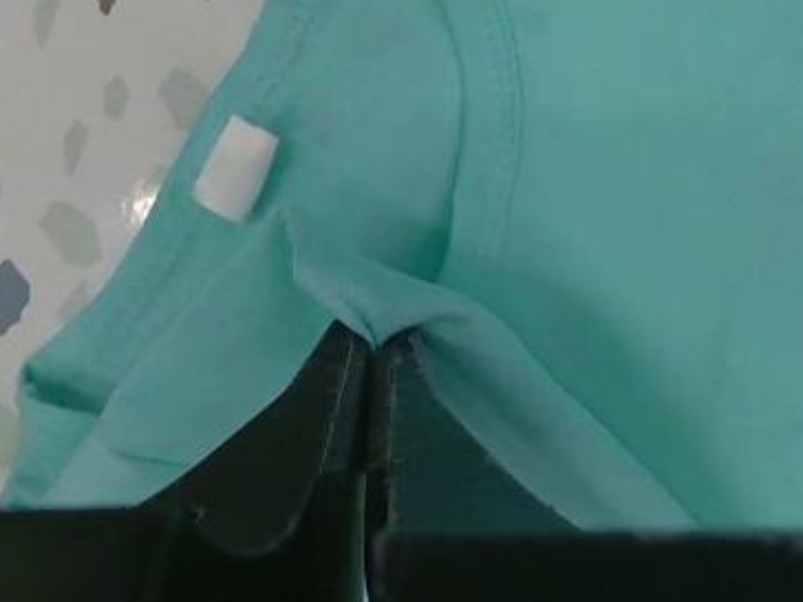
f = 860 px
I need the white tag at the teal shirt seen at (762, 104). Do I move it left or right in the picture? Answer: right
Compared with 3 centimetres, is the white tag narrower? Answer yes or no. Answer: yes
